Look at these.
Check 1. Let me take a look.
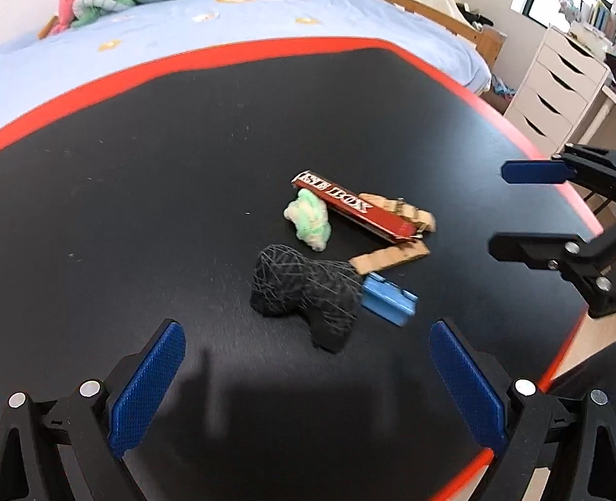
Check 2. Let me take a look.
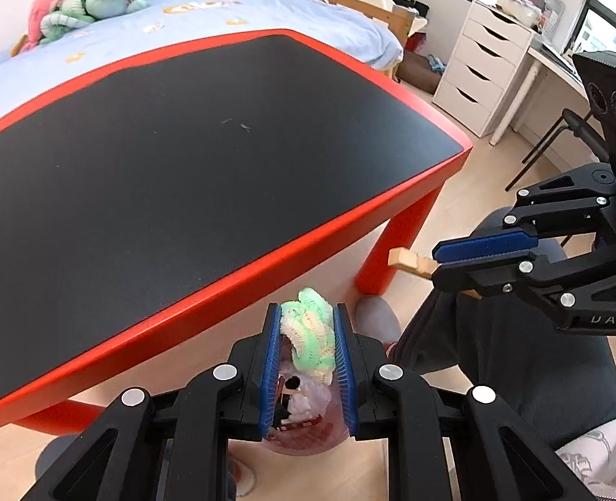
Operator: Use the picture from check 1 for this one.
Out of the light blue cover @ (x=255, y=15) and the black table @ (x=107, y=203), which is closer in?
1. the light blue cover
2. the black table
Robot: 2
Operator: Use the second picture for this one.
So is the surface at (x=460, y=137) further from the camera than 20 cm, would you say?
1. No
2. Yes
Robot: 2
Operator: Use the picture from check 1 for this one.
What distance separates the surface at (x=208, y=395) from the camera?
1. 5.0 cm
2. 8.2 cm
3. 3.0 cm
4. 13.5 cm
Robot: 4
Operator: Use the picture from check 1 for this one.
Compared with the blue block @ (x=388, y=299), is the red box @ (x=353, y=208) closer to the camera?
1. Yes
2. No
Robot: 2
